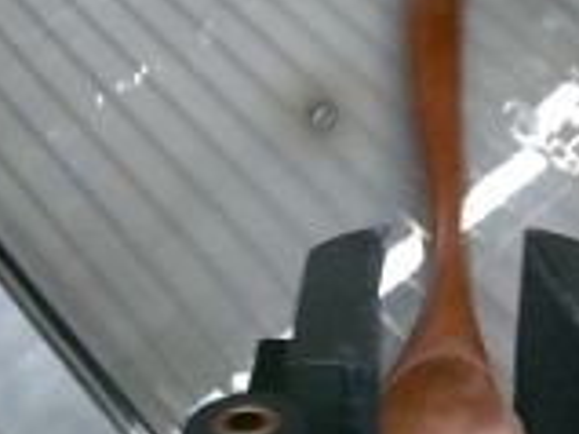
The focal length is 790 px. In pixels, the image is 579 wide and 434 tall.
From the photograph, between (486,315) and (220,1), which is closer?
(486,315)

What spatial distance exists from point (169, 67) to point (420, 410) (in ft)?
0.38

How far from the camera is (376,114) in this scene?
203 millimetres

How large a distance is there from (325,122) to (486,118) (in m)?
0.04

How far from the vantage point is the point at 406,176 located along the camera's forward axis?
19.4cm

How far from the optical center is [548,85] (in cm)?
20.2

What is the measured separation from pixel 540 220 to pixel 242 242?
72 millimetres

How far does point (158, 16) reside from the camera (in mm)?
224

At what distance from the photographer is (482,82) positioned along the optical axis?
205mm

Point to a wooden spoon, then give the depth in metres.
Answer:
[442, 359], 0.160 metres

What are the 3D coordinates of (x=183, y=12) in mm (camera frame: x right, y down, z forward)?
(-28, -56, 224)

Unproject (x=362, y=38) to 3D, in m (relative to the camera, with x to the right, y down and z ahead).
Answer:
(0.020, -0.048, 0.214)

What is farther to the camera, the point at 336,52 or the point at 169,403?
the point at 336,52

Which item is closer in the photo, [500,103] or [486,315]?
[486,315]

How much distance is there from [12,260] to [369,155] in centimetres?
8.9

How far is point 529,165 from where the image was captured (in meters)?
0.19

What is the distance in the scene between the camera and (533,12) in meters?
0.21

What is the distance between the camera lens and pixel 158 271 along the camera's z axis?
189 mm
